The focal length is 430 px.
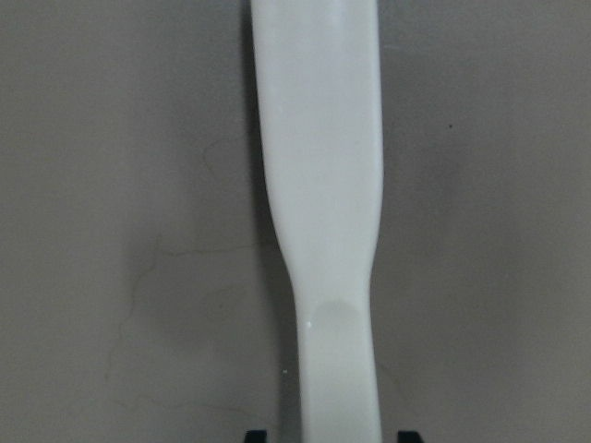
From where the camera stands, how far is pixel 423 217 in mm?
191

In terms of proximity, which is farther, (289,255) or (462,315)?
(462,315)

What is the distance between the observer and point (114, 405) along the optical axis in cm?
19.4

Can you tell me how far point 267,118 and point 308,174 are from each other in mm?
24

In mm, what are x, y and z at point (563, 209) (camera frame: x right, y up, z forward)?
(121, 5, 192)

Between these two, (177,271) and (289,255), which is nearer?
(289,255)

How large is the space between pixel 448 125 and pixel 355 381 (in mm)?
116

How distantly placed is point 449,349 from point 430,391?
0.071ft

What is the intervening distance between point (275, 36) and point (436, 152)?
8.8 cm

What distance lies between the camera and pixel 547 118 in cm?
18.9

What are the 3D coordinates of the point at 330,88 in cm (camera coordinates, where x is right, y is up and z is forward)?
(1.1, 4.5, 14.6)

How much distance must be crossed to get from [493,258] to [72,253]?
0.19 meters

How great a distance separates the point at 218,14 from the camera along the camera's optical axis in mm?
182

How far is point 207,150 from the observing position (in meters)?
0.19

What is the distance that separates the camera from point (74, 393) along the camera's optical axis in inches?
7.60

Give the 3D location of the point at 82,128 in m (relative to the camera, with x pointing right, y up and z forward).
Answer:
(-0.093, 0.040, 0.185)

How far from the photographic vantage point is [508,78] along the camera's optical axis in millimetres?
187

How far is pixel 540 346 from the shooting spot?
0.20m

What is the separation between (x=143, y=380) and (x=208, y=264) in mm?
61

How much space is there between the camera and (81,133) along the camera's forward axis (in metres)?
0.18
